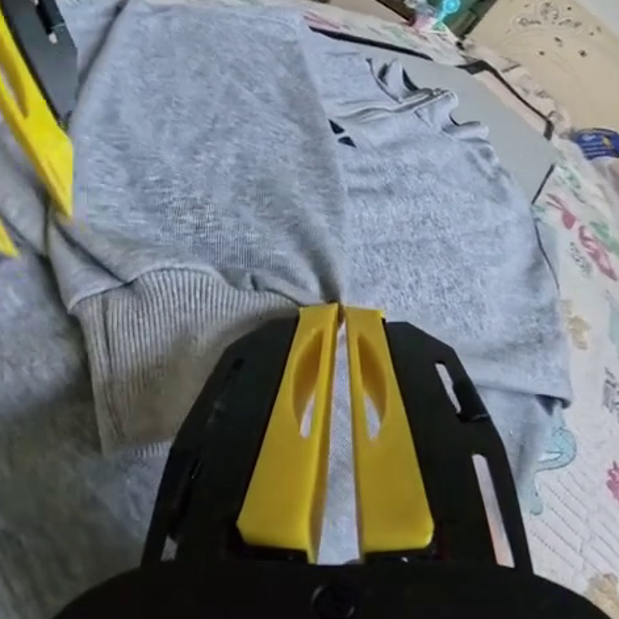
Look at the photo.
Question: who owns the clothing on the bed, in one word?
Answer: unknown

Question: Which has the larger distance to the camera, the point at <433, 22> or the spot located at <235, 113>?
Answer: The point at <433, 22>

Question: Need the farther of the point at <547, 71> and the point at <83, 29> from the camera.
Answer: The point at <547, 71>

Question: What is the distance between the camera and the point at <387, 105>?
Answer: 56.7 cm

Question: Is the point at <326, 170> in excess of 70 cm from the lens?
Answer: No

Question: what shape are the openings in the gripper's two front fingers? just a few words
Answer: long, pointed ovals

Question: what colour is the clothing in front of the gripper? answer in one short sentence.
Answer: the clothing is grey.

